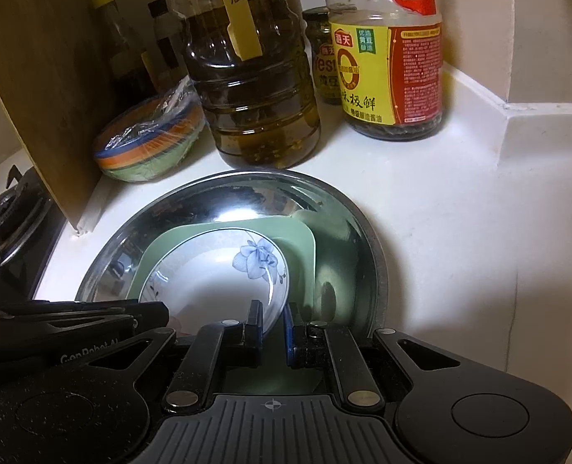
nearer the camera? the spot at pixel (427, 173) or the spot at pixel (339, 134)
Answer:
The spot at pixel (427, 173) sits closer.
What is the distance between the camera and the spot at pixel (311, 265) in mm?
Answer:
191 millimeters.
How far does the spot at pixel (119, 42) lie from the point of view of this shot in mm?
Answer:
That's 347 millimeters.
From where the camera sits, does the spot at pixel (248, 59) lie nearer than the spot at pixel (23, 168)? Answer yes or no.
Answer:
yes
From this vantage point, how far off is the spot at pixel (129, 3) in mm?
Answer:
Its depth is about 335 millimeters.
